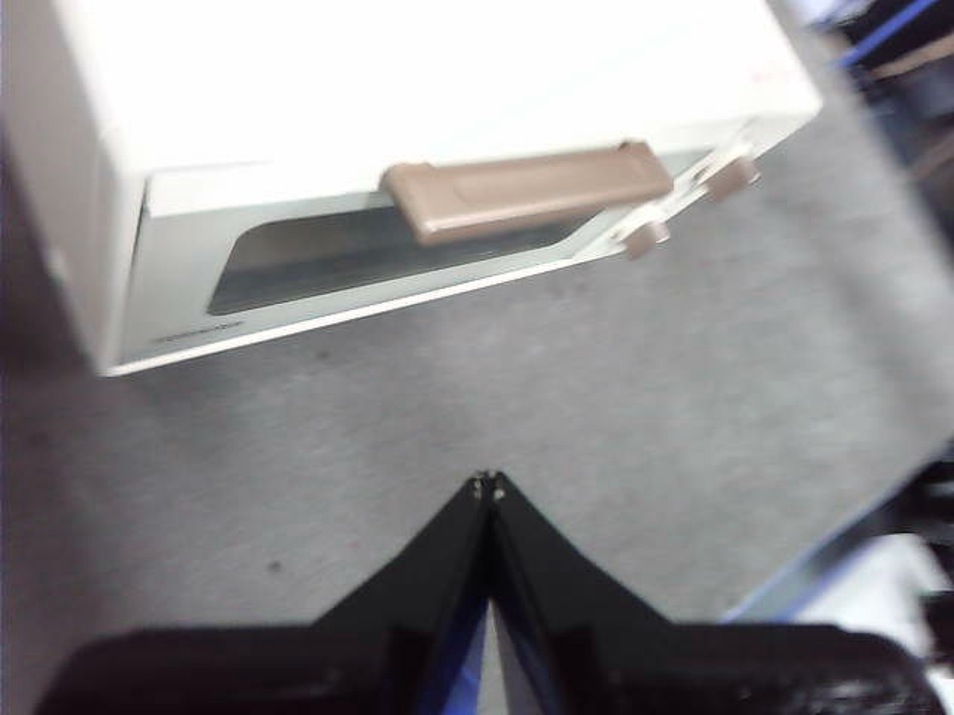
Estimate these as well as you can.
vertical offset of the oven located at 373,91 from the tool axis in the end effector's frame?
Up: 2.9 inches.
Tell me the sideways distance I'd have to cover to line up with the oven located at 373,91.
Left: 1.5 inches.
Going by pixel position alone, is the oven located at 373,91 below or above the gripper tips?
Above.
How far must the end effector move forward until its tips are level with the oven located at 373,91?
Roughly 5.0 inches.
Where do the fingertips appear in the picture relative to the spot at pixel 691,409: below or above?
Below.
